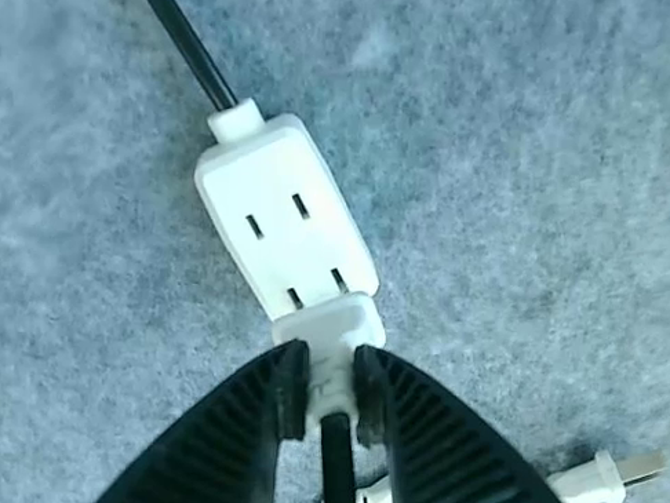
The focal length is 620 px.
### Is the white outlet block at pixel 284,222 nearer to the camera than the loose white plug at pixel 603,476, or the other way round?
The white outlet block is in front.

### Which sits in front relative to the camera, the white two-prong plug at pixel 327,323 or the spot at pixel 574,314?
Closer: the white two-prong plug at pixel 327,323

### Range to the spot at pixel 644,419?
Depth: 7.7 inches.

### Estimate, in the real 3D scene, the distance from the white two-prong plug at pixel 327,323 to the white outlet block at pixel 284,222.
~1.0 inches

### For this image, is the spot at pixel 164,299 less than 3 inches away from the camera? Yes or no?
No.

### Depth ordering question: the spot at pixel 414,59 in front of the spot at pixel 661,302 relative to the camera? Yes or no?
Yes.

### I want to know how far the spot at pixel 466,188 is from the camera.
Somewhere near 6.5 inches.

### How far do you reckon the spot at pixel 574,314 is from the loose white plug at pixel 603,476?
Approximately 2.0 inches.

